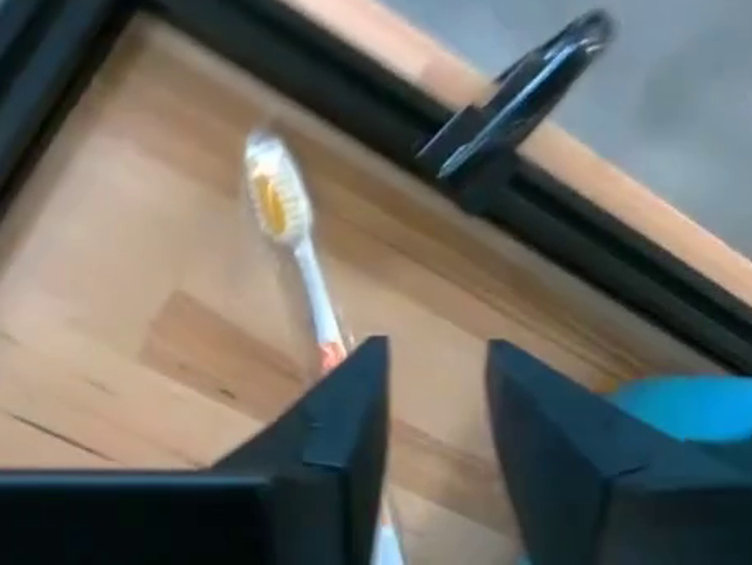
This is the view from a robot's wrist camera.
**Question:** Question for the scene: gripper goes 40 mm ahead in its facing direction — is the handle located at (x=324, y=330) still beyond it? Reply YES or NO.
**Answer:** YES

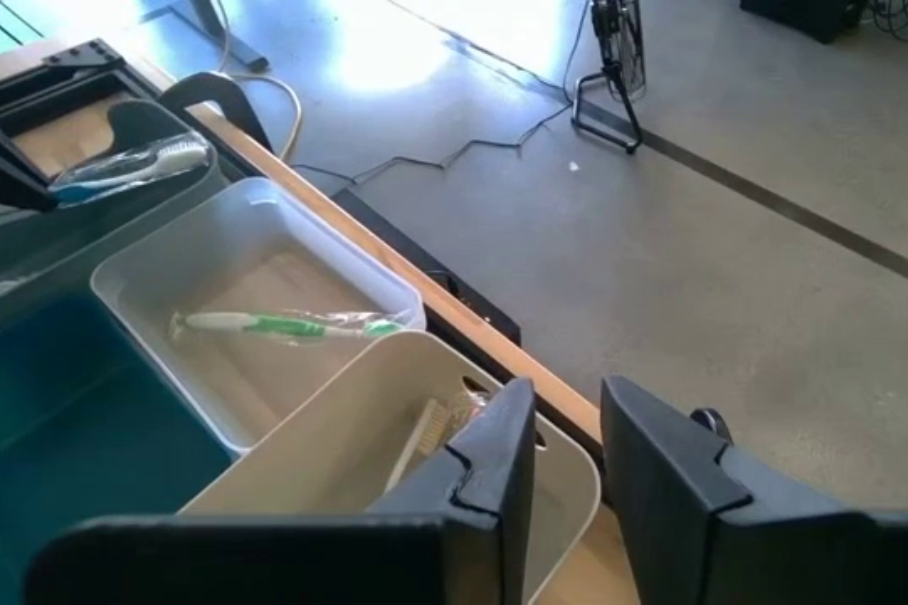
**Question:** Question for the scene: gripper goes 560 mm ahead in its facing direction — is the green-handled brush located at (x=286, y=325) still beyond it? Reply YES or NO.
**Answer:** NO

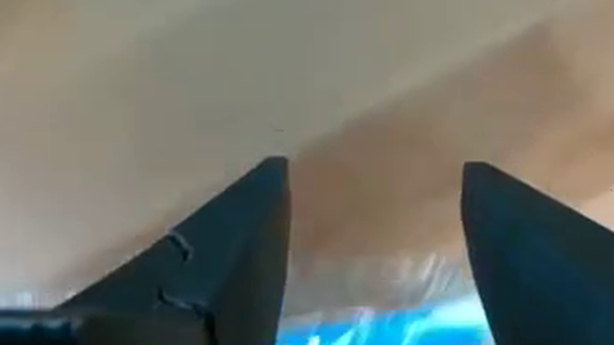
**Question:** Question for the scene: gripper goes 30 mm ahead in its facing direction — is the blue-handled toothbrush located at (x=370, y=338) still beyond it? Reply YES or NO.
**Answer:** NO

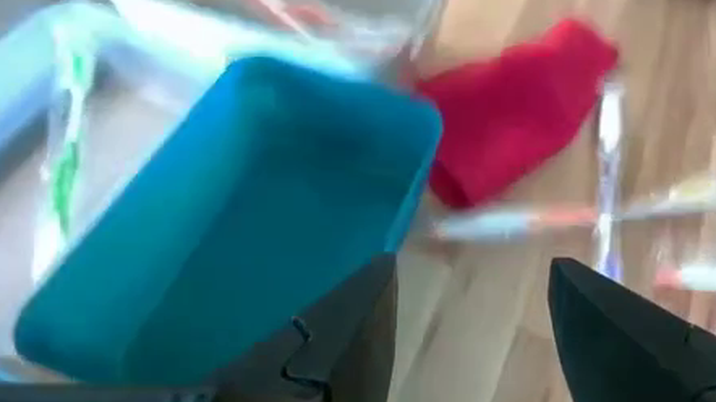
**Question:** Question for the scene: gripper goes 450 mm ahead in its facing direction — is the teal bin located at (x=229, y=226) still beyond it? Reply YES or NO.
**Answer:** NO

